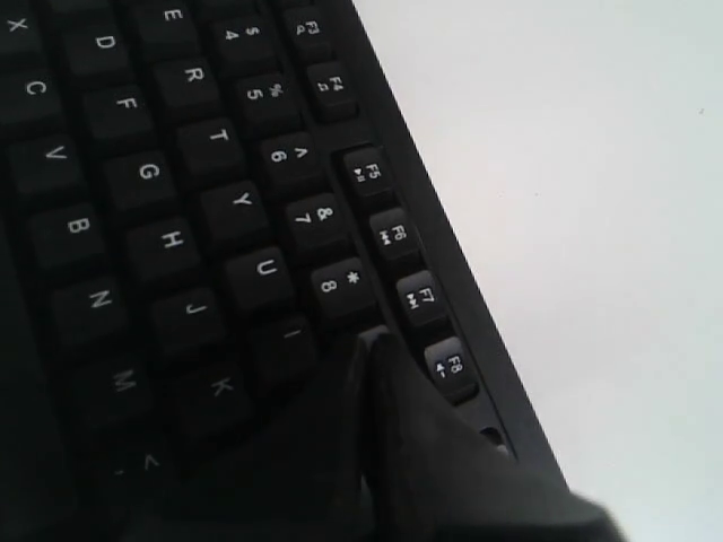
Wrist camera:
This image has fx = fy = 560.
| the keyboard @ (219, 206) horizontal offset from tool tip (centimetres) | left: 3.7 |
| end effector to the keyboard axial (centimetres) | 3.6 |
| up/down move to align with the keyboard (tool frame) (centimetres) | up: 3.4 |
